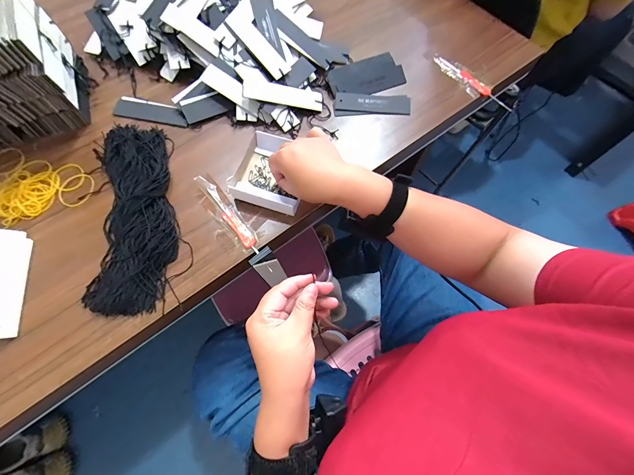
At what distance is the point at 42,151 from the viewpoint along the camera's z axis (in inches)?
17.94

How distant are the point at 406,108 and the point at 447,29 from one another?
0.330 m

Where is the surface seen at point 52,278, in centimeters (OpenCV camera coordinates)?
(-34.2, 5.4, 38.3)

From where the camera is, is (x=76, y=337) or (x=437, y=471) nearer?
(x=437, y=471)

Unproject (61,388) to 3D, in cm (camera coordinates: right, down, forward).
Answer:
(-29.8, 17.6, 34.6)

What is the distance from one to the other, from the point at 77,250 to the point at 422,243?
0.453 meters

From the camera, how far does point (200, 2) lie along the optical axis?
48.0 centimetres

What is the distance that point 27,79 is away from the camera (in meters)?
0.381

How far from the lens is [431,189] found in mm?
1234

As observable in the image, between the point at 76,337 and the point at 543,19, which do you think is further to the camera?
the point at 543,19

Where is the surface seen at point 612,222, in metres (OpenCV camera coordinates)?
(1.237, -0.063, 1.240)

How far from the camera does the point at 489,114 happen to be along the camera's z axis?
3.158 feet

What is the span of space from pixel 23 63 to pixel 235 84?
255 millimetres

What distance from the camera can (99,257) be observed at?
39.6cm

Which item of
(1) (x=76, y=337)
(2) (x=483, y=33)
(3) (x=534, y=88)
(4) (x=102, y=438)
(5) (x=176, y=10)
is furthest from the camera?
(3) (x=534, y=88)

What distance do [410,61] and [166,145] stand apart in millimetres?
434

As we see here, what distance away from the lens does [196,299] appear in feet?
1.240

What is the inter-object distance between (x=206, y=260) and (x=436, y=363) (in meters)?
0.298

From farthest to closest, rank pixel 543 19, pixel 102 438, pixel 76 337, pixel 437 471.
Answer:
pixel 102 438
pixel 543 19
pixel 76 337
pixel 437 471

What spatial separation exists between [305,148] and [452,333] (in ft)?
0.846

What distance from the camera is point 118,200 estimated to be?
0.401 m

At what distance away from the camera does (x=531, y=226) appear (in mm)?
1463

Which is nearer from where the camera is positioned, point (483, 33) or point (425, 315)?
point (425, 315)
